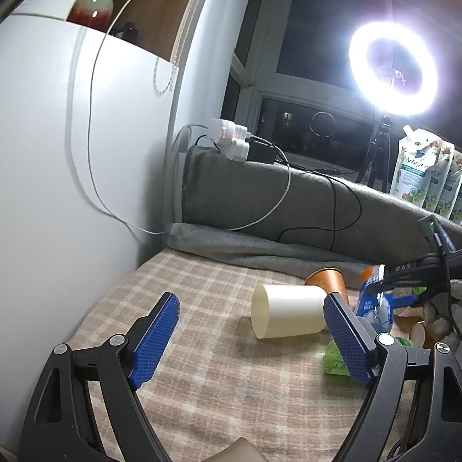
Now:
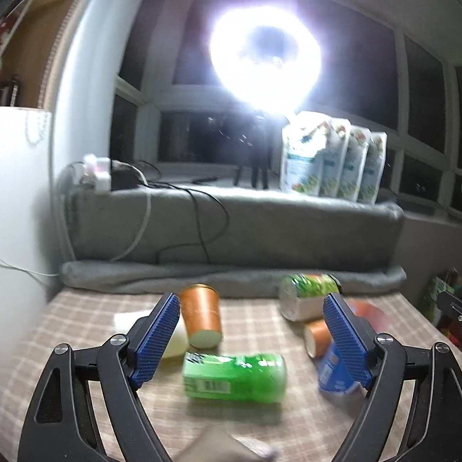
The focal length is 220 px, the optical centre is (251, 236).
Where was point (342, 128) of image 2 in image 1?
[447, 151]
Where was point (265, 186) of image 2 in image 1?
[384, 190]
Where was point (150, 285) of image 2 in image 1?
[271, 261]
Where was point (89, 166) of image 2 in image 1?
[229, 130]
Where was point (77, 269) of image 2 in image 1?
[188, 231]
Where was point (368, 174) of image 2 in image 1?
[461, 197]
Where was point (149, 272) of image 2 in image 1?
[273, 248]
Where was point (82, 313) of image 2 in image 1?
[192, 279]
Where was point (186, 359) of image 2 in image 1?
hidden
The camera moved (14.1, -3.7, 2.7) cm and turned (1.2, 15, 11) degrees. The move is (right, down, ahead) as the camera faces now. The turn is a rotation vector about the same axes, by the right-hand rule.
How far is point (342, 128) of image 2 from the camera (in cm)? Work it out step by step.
In image 1: (447, 151)
Lens distortion: too large to triangulate
Depth by eye ≈ 50.4 cm
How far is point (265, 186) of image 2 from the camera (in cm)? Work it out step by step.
In image 1: (384, 190)
Lens distortion: too large to triangulate
Depth by eye ≈ 51.0 cm
